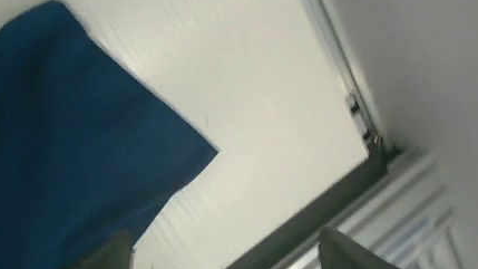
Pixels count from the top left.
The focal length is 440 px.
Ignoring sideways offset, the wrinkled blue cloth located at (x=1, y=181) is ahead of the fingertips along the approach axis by 11.1 centimeters.
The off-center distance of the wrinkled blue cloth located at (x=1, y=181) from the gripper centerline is 15.6 centimeters to the left.
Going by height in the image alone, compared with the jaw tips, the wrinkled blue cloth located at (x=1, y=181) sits higher.
